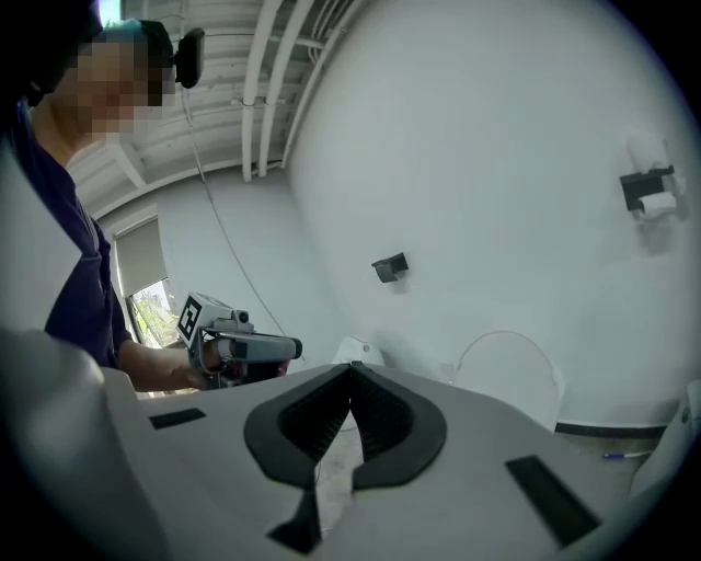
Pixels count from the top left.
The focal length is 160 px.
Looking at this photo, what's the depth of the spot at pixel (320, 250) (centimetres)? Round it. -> 168 centimetres.
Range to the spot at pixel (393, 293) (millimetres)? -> Approximately 1048 millimetres.
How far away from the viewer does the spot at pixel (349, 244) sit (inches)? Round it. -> Depth: 49 inches.
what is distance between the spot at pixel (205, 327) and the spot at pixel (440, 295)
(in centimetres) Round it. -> I'd say 88 centimetres.
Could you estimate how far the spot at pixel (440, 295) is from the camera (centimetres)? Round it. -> The depth is 77 centimetres.
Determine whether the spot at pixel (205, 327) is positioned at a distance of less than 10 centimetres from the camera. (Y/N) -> N
